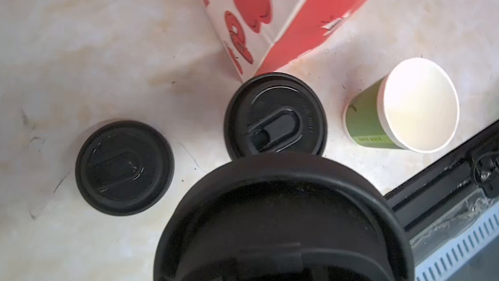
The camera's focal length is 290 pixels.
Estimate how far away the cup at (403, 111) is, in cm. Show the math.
Real span ≈ 8.2 cm
Opposite edges: (379, 80), (433, 151)
Span in pixels = √((433 - 379)² + (151 - 80)²) = 89 px
Depth = focal length × real span / span in pixels = 290 × 8.2 / 89 = 26.7 cm
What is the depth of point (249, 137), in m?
0.221
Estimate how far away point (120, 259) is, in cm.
30.1
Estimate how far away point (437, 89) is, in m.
0.296
